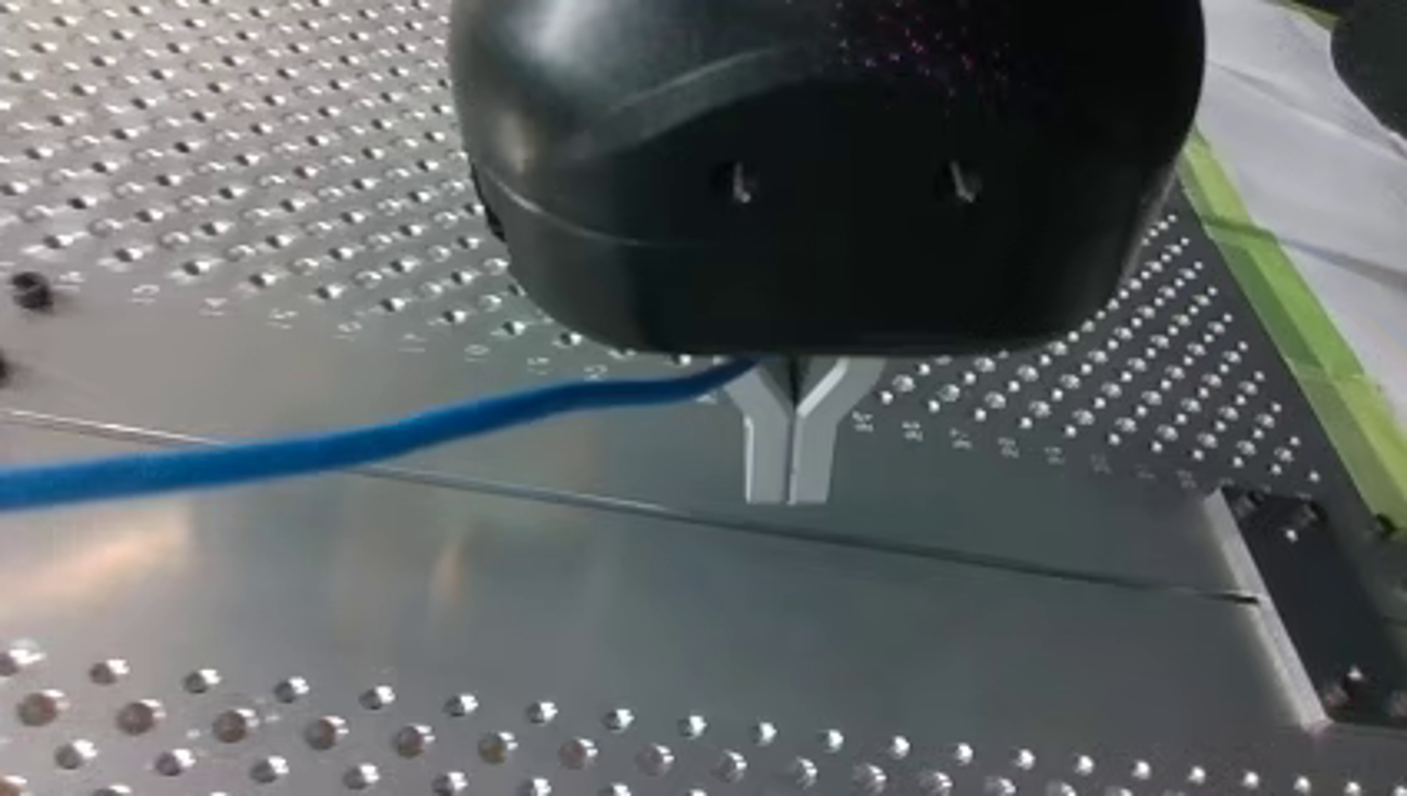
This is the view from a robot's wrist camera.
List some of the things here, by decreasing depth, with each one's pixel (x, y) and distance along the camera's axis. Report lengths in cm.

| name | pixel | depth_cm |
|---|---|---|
| green tape | [1348, 402] | 48.1 |
| black screw | [1305, 515] | 40.3 |
| black metal bracket | [1329, 631] | 36.3 |
| black screw | [1342, 691] | 34.5 |
| black screw | [31, 290] | 29.2 |

